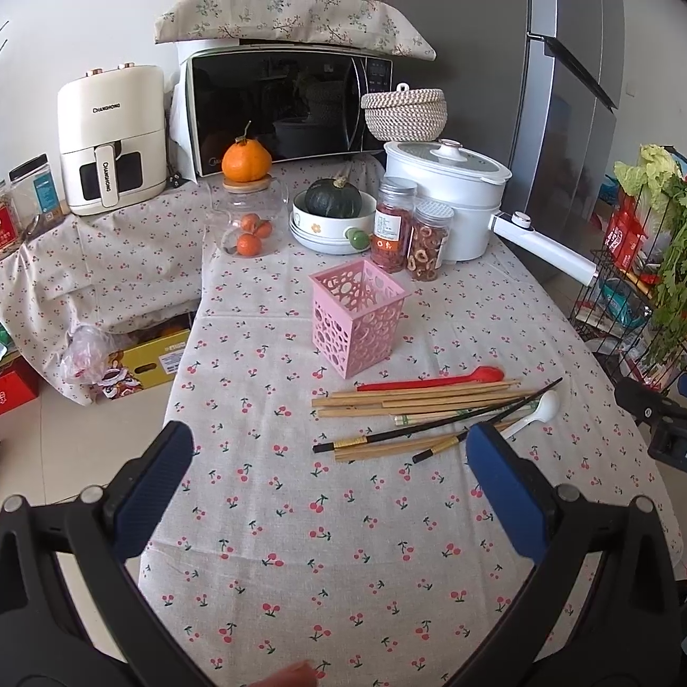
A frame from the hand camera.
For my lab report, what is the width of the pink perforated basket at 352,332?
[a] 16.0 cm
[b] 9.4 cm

[b] 9.4 cm

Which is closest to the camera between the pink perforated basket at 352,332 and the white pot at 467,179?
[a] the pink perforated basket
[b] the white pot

[a] the pink perforated basket

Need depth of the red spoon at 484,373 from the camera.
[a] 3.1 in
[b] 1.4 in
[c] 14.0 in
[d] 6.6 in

[c] 14.0 in

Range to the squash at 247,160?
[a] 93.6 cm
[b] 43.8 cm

[b] 43.8 cm

